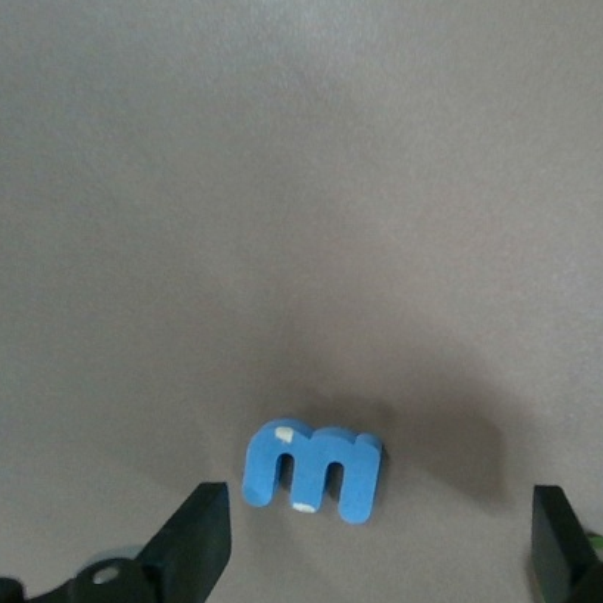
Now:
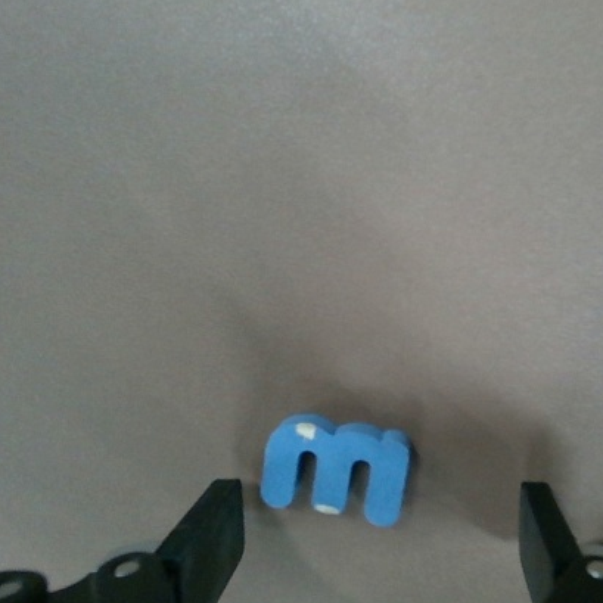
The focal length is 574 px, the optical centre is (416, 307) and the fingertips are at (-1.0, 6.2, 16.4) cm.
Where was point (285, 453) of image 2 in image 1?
[264, 456]
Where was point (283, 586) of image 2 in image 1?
[268, 580]
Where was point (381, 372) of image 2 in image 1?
[360, 376]
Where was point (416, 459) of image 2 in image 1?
[387, 460]
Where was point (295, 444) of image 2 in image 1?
[274, 447]
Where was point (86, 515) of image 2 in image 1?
[77, 516]
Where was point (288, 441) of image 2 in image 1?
[267, 444]
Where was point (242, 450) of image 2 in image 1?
[227, 453]
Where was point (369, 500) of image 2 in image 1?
[343, 499]
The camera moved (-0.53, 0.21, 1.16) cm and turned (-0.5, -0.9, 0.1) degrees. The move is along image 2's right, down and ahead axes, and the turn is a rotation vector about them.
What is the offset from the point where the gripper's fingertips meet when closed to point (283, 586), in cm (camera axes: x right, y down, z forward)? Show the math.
Same point in image 1: (268, 580)
Lens distortion: small, but the shift is too small to rely on once the turn is undone
Depth ≈ 15.8 cm
Right of the camera = (x - centre x) · depth / focal length = (283 - 416) · 15.8 / 574 = -3.7 cm
Down from the camera = (y - centre y) · depth / focal length = (586 - 307) · 15.8 / 574 = 7.7 cm
Offset = (right, down, depth) - fingertips = (-3.7, 7.7, 15.8) - (-1.0, 6.2, 16.4) = (-2.7, 1.5, -0.6) cm
Between the fingers? maybe
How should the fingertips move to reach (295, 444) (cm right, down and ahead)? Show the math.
Same point in image 1: (274, 447)
Lens distortion: small
With the camera's turn undone = (274, 447) rotated by (0.5, 0.9, -0.1) degrees = (284, 441)
Shift in x = 284 - 295 = -11 px
Pixels from centre = 284 - 416 = -132 px
Depth = (focal length · move right - pixels from centre · move ahead) / shift = (574 · (-0.53) - (-132) · 1.16) / (-11) = (-304.22 - (-153.12)) / (-11) = -151.1 / (-11) = 13.7 cm
Right of the camera = (x - centre x) · depth / focal length = (295 - 416) · 13.7 / 574 = -2.9 cm
Down from the camera = (y - centre y) · depth / focal length = (444 - 307) · 13.7 / 574 = 3.3 cm
Offset = (right, down, depth) - fingertips = (-2.9, 3.3, 13.7) - (-1.0, 6.2, 16.4) = (-1.9, -2.9, -2.7) cm
Between the fingers? no
